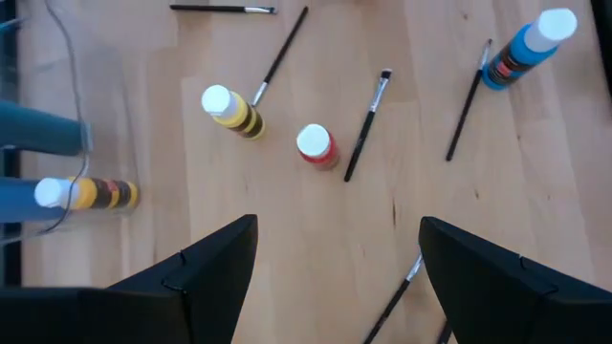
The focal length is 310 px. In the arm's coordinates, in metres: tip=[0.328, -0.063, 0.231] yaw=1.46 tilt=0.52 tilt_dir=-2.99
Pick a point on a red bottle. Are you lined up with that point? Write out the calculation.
Red bottle: pixel (314, 146)
Going straight down, the gripper lands at: (350, 223)
Gap right in the image: about -0.026 m
Gap up in the image: about 0.063 m
Image right, in the arm's axes = (cos(yaw), sin(yaw)) = (cos(1.46), sin(1.46)) = (0.111, 0.994)
Image up, in the arm's axes = (-sin(yaw), cos(yaw)) = (-0.994, 0.111)
Move = gap right * image right + gap up * image up = -0.026 * (0.111, 0.994) + 0.063 * (-0.994, 0.111) = (-0.066, -0.019) m
Goal = tip + move = (0.328, -0.063) + (-0.066, -0.019) = (0.262, -0.082) m
Length of the move = sqrt((-0.066)^2 + (-0.019)^2) = 0.069 m
Lined up (within 0.02 m)? 0.069 >= 0.02, so no
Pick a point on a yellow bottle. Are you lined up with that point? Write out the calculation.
Yellow bottle: pixel (234, 113)
Going straight down, the gripper lands at: (350, 223)
Gap right in the image: about -0.103 m
Gap up in the image: about 0.102 m
Image right, in the arm's axes = (cos(yaw), sin(yaw)) = (cos(1.46), sin(1.46)) = (0.111, 0.994)
Image up, in the arm's axes = (-sin(yaw), cos(yaw)) = (-0.994, 0.111)
Move = gap right * image right + gap up * image up = -0.103 * (0.111, 0.994) + 0.102 * (-0.994, 0.111) = (-0.113, -0.091) m
Goal = tip + move = (0.328, -0.063) + (-0.113, -0.091) = (0.215, -0.154) m
Length of the move = sqrt((-0.113)^2 + (-0.091)^2) = 0.145 m
Lined up (within 0.02 m)? 0.145 >= 0.02, so no
